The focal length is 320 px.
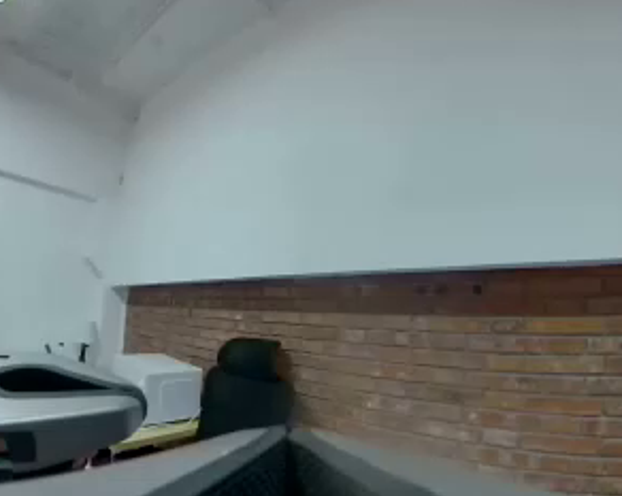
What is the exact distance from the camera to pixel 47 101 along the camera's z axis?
1951 mm

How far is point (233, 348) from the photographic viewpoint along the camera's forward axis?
131.9cm

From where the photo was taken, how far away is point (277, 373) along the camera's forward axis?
119.7cm

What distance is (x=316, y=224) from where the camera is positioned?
119.1 centimetres

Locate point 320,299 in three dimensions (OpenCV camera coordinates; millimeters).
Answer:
(39, 205, 1275)

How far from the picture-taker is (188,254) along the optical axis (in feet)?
5.321

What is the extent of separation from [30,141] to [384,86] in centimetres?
239.4

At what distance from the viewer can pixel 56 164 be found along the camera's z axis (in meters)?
1.999

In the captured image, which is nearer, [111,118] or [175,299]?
[175,299]

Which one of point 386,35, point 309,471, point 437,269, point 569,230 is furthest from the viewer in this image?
point 386,35

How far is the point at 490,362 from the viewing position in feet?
2.845

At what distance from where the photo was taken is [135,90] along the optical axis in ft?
7.757

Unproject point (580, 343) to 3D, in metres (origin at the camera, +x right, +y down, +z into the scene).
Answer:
(0.767, 0.258, 0.733)

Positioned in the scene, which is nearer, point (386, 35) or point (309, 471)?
point (309, 471)

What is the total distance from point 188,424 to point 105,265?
61.91 inches

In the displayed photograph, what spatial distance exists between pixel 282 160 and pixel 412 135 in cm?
56.5

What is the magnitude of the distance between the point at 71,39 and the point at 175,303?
6.926 ft

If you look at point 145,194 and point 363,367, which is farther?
point 145,194

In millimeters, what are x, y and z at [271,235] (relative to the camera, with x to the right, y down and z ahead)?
(-161, -53, 1310)

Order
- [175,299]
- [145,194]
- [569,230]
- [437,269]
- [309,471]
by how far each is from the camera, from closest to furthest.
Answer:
[309,471] → [569,230] → [437,269] → [175,299] → [145,194]

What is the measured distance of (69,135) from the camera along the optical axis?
2.090m

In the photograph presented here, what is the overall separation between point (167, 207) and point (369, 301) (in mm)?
1373

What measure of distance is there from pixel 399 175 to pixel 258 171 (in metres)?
0.672
